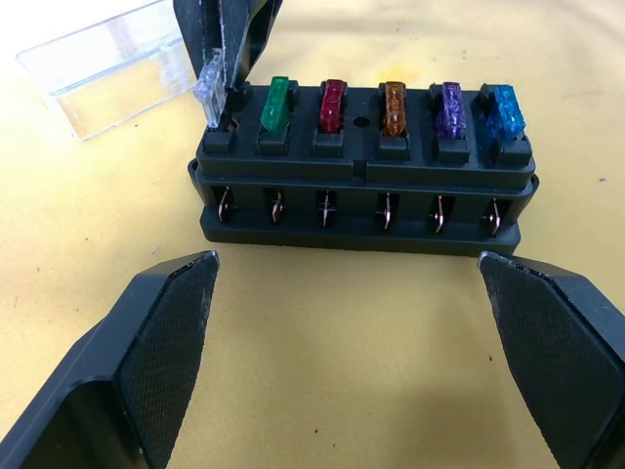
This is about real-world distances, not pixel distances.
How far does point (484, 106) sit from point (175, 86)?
132 millimetres

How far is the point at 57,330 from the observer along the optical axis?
0.363 ft

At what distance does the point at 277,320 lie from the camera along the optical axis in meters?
0.111

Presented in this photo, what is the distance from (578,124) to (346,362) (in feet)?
0.454

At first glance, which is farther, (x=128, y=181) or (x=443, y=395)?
(x=128, y=181)

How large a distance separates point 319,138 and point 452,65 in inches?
4.41

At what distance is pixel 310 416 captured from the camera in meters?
0.096

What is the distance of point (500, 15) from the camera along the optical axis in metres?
0.213

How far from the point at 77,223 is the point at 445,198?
12.3cm

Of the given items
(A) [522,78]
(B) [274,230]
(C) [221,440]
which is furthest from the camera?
(A) [522,78]

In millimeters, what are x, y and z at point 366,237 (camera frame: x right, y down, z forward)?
(17, 2, 120)

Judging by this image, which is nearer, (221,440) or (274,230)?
(221,440)

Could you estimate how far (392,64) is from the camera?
0.187 meters

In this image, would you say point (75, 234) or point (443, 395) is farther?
point (75, 234)

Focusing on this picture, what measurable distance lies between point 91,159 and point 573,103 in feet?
0.669

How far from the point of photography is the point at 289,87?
0.123 m

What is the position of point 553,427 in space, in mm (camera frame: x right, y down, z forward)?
(45, 36, 71)

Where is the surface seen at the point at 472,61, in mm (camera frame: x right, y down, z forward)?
(79, -84, 187)

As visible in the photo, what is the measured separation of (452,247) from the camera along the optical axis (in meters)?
0.120

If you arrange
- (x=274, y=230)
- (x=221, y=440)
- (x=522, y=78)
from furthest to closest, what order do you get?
1. (x=522, y=78)
2. (x=274, y=230)
3. (x=221, y=440)

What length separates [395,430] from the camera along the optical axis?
93 millimetres

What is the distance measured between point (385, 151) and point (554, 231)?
0.217 feet

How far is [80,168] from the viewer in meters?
0.151
